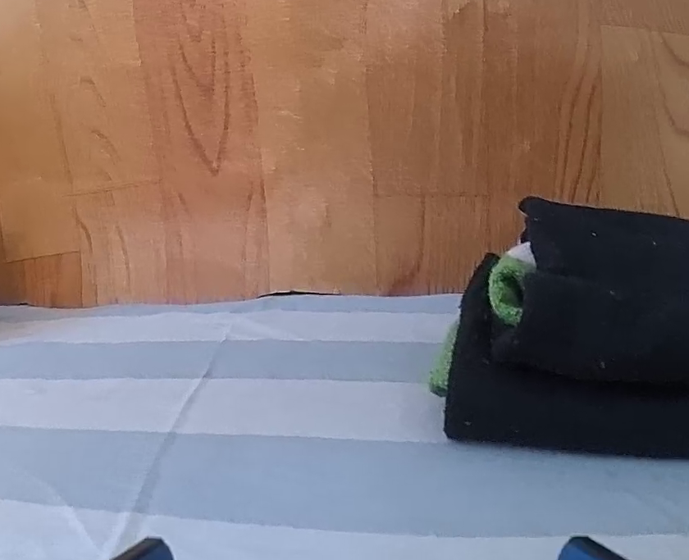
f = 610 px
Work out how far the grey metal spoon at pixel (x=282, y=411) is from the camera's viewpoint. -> I don't see any grey metal spoon in this image.
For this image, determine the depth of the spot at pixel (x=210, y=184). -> Close to 48.5 centimeters.
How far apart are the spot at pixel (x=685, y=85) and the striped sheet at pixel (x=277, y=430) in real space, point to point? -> They're about 39.9 centimeters apart.
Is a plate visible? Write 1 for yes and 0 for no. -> 0
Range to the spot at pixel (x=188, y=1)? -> Looks like 43.3 centimeters.
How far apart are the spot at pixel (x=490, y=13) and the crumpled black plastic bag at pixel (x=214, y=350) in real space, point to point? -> The camera can't see the crumpled black plastic bag from here.
